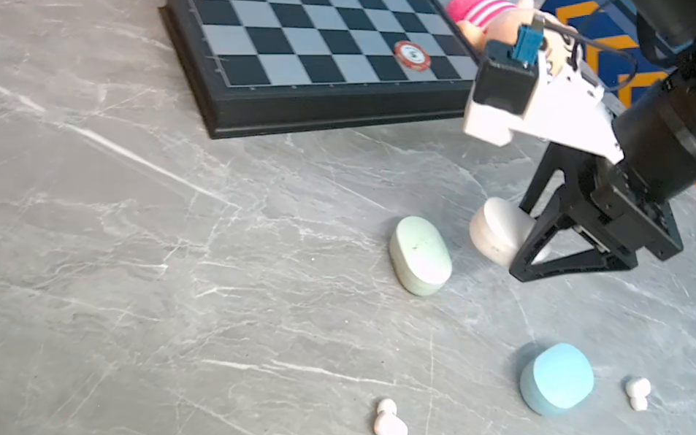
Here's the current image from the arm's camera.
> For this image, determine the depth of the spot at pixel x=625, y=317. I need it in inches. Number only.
17.2
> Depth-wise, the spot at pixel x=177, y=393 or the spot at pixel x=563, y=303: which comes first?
spot at pixel x=177, y=393
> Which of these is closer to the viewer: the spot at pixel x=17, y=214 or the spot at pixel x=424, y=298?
spot at pixel x=17, y=214
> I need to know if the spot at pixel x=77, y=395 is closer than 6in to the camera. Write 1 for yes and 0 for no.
0
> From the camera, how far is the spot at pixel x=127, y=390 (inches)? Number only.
11.2
